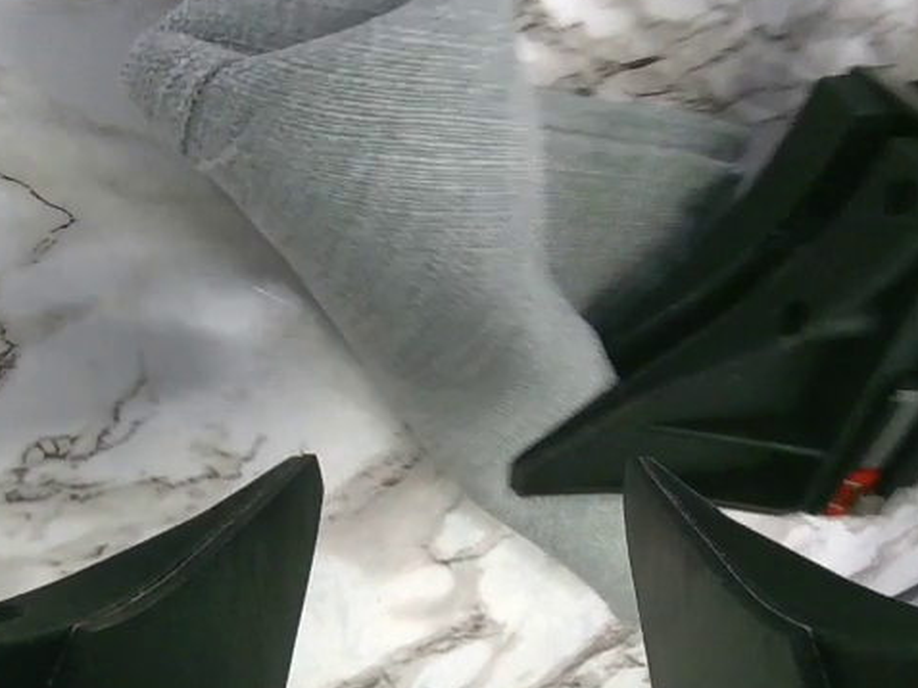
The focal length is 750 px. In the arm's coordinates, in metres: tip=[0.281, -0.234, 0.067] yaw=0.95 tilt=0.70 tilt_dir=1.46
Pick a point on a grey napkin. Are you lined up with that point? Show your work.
Grey napkin: at (358, 45)
Where the gripper would land if it went straight down: (358, 373)
Offset right in the picture ≈ -0.003 m
Offset up in the picture ≈ 0.076 m
Picture right, in the arm's axes = (cos(yaw), sin(yaw)) = (cos(0.95), sin(0.95)) = (0.582, 0.813)
Picture up, in the arm's axes = (-sin(yaw), cos(yaw)) = (-0.813, 0.582)
Move = offset right × picture right + offset up × picture up = -0.003 × (0.582, 0.813) + 0.076 × (-0.813, 0.582) = (-0.064, 0.042) m
Target = tip + move = (0.281, -0.234) + (-0.064, 0.042) = (0.217, -0.192) m
Distance to move = √((-0.064)² + 0.042²) = 0.077 m
Lined up (within 0.02 m)? 0.077 ≥ 0.02, so no
